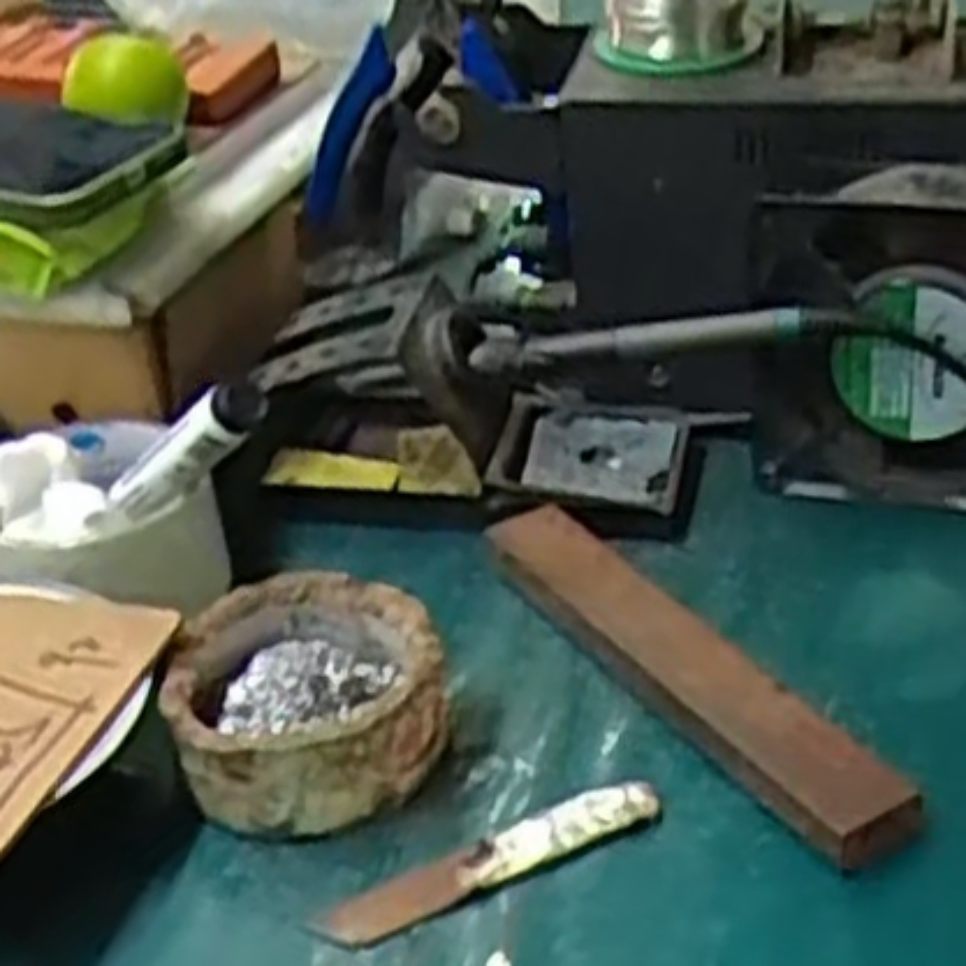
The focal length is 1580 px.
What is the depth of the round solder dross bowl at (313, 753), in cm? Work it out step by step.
Endpoints: (157, 702), (448, 702)
Physical size ≈ 8.8 cm
Apparent size = 448 - 157 = 291 px
Distance = focal length * physical size / apparent size = 1580 * 8.8 / 291 = 47.8 cm
